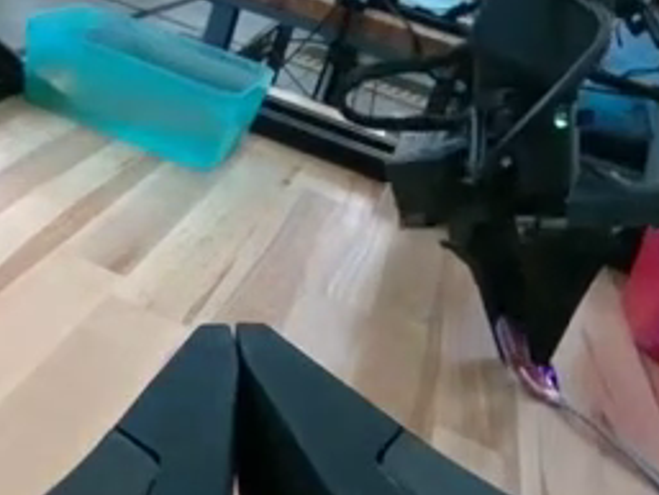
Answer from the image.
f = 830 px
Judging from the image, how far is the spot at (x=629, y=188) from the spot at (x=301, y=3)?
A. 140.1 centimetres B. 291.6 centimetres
A
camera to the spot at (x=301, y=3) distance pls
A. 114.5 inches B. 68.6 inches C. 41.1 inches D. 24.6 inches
B
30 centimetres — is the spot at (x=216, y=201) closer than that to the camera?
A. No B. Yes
A
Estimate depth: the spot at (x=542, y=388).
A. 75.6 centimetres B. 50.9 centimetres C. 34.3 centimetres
B
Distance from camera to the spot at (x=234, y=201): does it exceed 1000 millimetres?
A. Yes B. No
B
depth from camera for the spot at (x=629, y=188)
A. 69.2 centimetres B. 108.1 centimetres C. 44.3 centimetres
C
